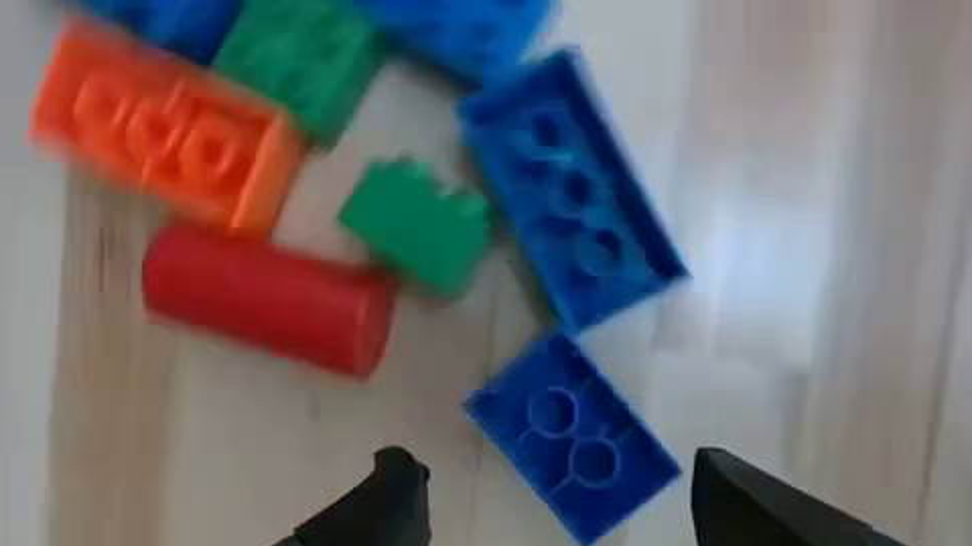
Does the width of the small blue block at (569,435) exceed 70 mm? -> nope
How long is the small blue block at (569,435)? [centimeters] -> approximately 4.8 cm
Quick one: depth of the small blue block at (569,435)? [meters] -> approximately 0.164 m
